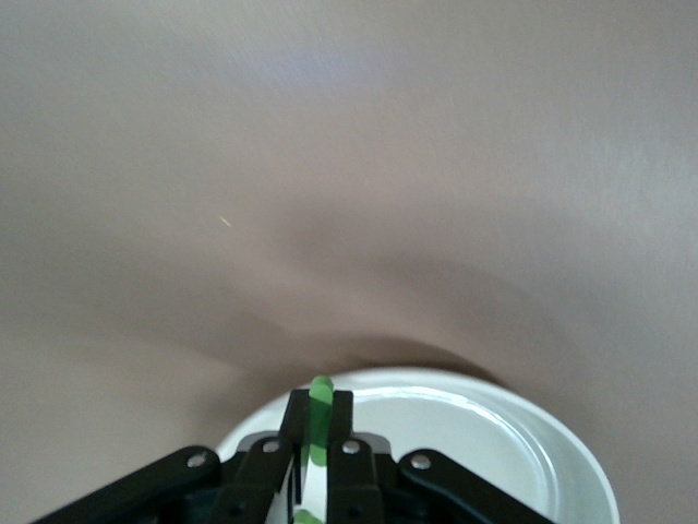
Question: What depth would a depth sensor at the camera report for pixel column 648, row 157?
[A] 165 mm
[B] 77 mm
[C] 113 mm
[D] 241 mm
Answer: A

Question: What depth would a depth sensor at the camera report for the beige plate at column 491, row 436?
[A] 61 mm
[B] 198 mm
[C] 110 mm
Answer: B

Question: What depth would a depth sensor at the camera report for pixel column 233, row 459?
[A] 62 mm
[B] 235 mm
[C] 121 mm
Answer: C

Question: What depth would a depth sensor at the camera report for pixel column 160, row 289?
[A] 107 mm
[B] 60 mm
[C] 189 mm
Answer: C

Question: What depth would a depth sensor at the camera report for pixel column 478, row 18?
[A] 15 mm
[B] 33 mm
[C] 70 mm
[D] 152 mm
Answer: D

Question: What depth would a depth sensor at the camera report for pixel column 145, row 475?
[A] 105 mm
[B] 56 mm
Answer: A

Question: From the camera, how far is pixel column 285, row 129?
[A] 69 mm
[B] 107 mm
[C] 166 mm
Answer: C

